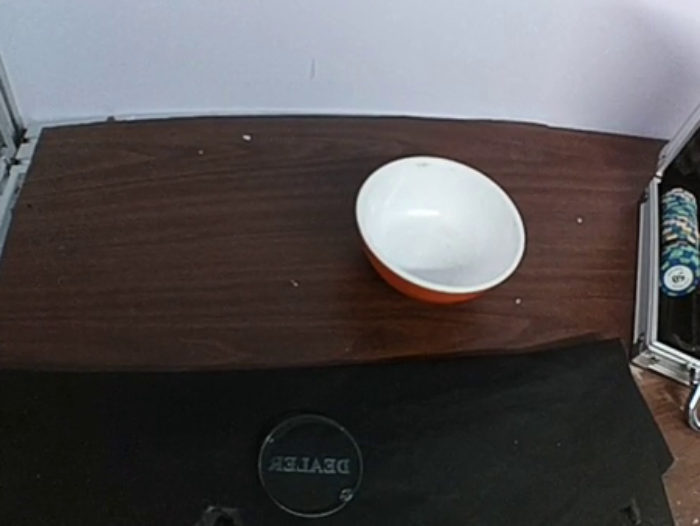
In this image, the depth of the surface at (523, 405) is roughly 12.5 inches.
The surface at (442, 280) lies at roughly 14.4 inches from the camera.
In this image, the depth of the surface at (229, 391) is roughly 12.2 inches.
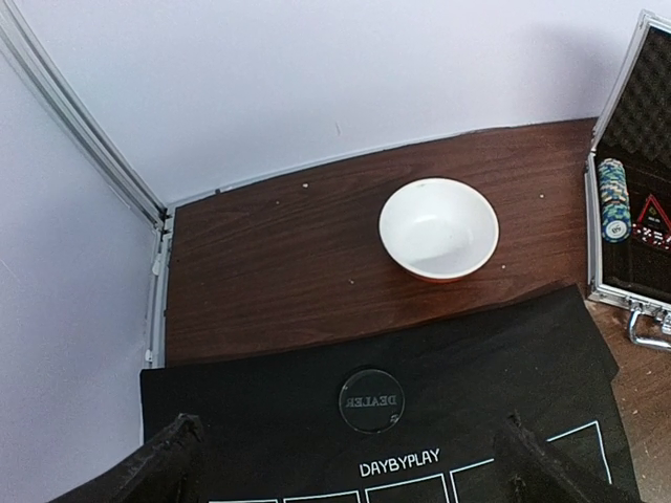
In this image, the depth of the surface at (635, 299) is roughly 11.0 inches.
The surface at (497, 78) lies at roughly 15.8 inches from the camera.
In this image, the depth of the surface at (207, 234) is roughly 17.6 inches.
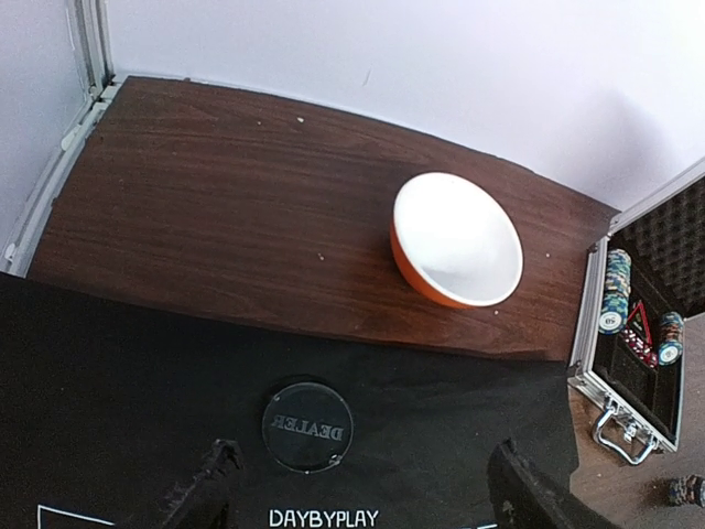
In this image, the depth of the surface at (308, 438) is roughly 8.7 inches.
The surface at (279, 444) lies at roughly 8.4 inches from the camera.
In this image, the depth of the surface at (523, 382) is roughly 11.2 inches.
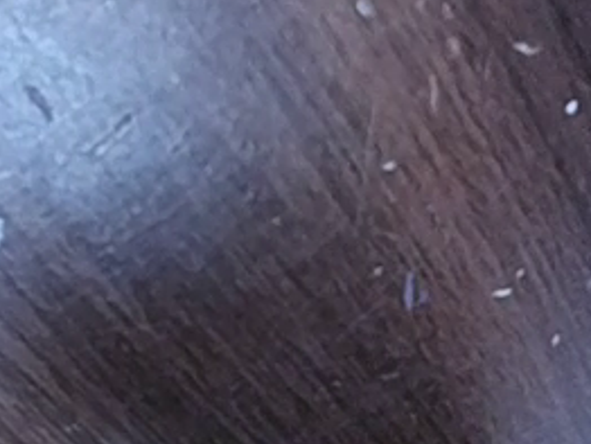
In this image, the depth of the surface at (199, 305) is roughly 3.3 inches.
The surface at (307, 222) lies at roughly 3.2 inches from the camera.
In this image, the depth of the surface at (136, 285) is roughly 3.3 inches.
